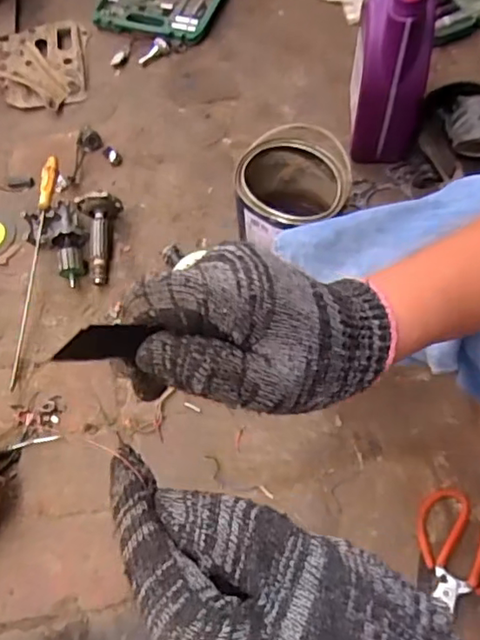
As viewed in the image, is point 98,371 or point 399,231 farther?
point 98,371

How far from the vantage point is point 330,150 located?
32.42 inches

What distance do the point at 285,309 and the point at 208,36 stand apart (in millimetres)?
1062

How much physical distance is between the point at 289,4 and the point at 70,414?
90.4 cm

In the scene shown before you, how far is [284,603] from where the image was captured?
0.199 m

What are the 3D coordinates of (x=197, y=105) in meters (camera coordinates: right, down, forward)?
(-0.078, -0.391, 1.067)

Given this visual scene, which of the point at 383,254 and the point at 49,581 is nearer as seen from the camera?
the point at 383,254

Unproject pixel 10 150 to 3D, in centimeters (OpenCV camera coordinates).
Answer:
(-42.0, -31.0, 105.0)

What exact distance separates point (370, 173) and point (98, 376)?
552 mm

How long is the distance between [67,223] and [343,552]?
0.800 meters

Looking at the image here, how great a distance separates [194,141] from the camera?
103.5 cm

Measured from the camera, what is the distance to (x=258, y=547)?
204mm

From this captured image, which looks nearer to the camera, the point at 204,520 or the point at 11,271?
the point at 204,520

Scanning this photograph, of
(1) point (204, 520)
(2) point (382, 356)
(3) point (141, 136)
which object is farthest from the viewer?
(3) point (141, 136)

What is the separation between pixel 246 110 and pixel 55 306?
1.622 feet

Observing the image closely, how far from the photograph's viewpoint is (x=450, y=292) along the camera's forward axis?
0.986 ft

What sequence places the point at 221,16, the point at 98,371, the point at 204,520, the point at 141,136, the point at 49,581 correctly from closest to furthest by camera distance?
the point at 204,520, the point at 49,581, the point at 98,371, the point at 141,136, the point at 221,16

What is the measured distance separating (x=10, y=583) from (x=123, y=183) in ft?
2.066

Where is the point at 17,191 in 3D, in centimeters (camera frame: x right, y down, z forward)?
(-38.5, -22.2, 99.8)

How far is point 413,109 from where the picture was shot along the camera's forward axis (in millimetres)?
918

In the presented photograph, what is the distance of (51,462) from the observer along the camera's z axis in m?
0.801

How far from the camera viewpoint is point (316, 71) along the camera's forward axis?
44.10 inches

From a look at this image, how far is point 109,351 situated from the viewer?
898mm
